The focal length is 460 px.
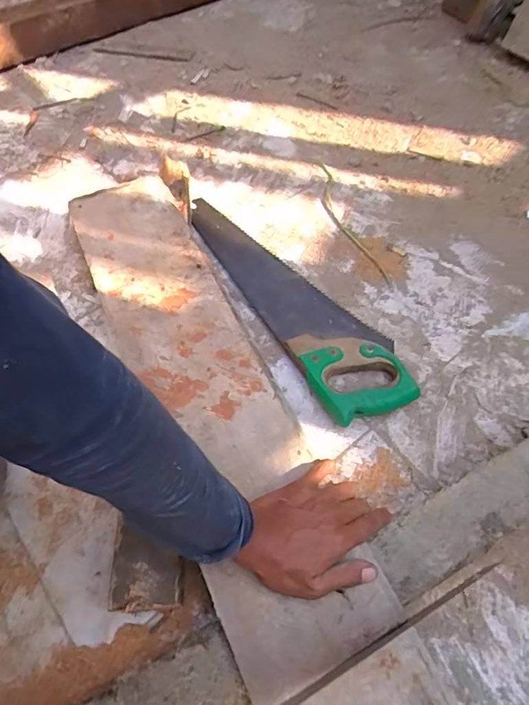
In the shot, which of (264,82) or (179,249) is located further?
(264,82)

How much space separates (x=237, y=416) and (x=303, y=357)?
139mm

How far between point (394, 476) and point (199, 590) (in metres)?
0.252

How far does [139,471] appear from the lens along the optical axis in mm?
297

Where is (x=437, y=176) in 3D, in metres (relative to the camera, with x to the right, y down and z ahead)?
(0.312, -0.317, 0.828)

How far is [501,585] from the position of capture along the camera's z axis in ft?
1.579

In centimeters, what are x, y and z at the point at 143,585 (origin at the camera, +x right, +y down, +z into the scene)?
(-11.8, 22.6, 44.7)

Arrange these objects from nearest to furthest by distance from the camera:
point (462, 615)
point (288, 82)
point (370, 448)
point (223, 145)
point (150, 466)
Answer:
point (150, 466)
point (462, 615)
point (370, 448)
point (223, 145)
point (288, 82)

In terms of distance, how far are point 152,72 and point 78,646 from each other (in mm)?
1154

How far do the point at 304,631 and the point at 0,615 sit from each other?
321mm

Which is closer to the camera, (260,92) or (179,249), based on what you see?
(179,249)

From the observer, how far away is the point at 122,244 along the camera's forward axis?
2.221 feet

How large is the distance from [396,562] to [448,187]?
2.128 ft

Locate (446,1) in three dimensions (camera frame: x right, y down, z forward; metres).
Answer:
(0.500, -0.965, 1.268)

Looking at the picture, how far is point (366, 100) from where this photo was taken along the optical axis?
1000 mm

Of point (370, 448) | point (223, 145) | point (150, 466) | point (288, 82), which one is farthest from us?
point (288, 82)

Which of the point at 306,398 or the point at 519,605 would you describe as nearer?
the point at 519,605

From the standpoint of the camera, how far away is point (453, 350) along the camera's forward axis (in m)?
0.639

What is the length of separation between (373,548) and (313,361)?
0.239 meters

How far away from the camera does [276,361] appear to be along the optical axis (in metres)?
0.641

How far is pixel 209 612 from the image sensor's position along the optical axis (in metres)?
0.479

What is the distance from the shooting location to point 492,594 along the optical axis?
18.82 inches

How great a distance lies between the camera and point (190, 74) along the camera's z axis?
1.141 meters
